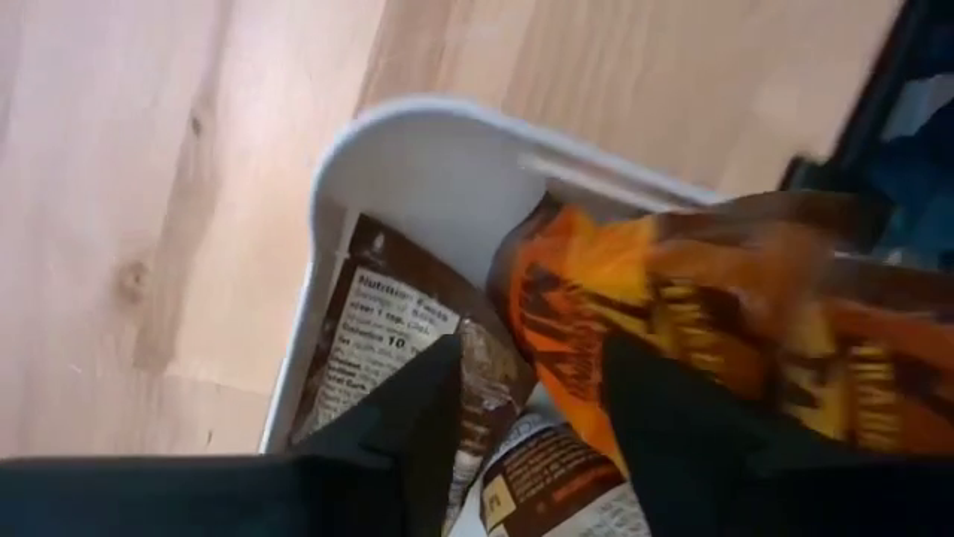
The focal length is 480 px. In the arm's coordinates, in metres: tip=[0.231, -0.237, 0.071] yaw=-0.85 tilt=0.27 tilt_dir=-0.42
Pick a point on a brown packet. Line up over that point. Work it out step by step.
Brown packet: pixel (403, 303)
Going straight down, the gripper lands at: (461, 280)
Gap right in the image: about -0.021 m
Gap up in the image: about -0.008 m
Image right, in the arm's axes = (cos(yaw), sin(yaw)) = (cos(-0.85), sin(-0.85)) = (0.660, -0.751)
Image up, in the arm's axes = (-sin(yaw), cos(yaw)) = (0.751, 0.660)
Move = gap right * image right + gap up * image up = -0.021 * (0.660, -0.751) + (-0.008) * (0.751, 0.660) = (-0.020, 0.010) m
Goal = tip + move = (0.231, -0.237) + (-0.020, 0.010) = (0.211, -0.227) m
Distance to move = sqrt((-0.020)^2 + 0.010^2) = 0.022 m
Lined up before moving (within 0.02 m)? 0.022 >= 0.02, so no
